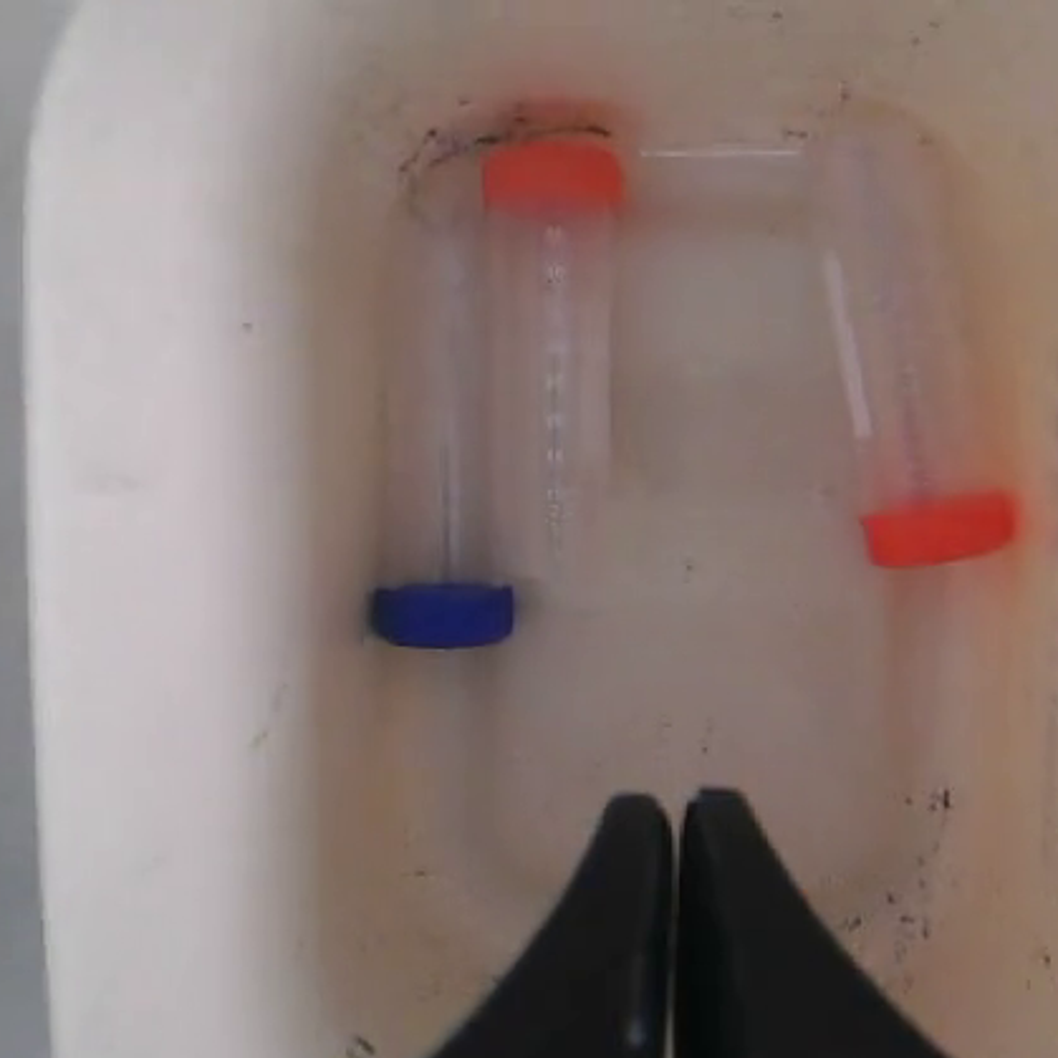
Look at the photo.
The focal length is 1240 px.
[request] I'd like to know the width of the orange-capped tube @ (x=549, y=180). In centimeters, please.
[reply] ~3.2 centimeters.
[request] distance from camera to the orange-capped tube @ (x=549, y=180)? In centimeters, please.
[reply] ~30.8 centimeters.
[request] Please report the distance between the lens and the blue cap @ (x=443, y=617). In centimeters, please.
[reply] ~30.9 centimeters.
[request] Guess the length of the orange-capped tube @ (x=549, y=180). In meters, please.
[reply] ~0.111 meters.
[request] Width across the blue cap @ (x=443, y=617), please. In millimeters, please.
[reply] ~17 millimeters.
